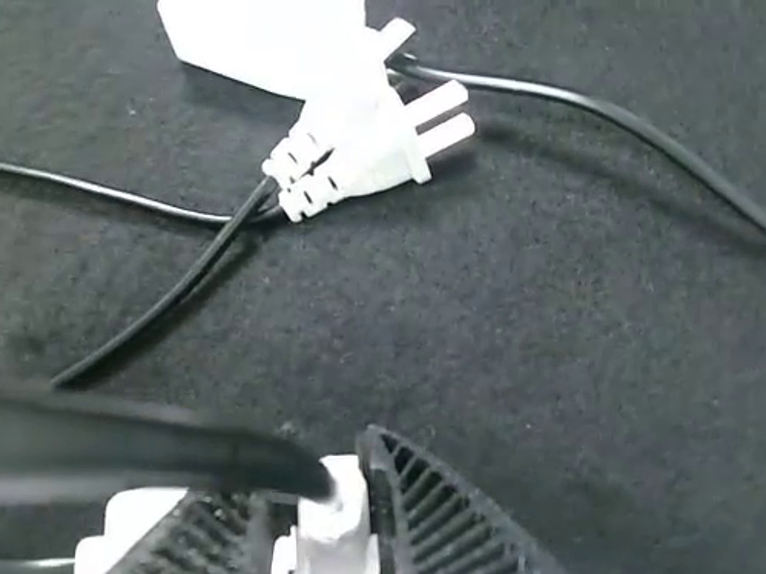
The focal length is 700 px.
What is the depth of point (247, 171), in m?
0.188
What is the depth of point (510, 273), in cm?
17.5
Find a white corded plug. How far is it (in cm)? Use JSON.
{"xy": [349, 95], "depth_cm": 17.5}
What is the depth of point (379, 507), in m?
0.120
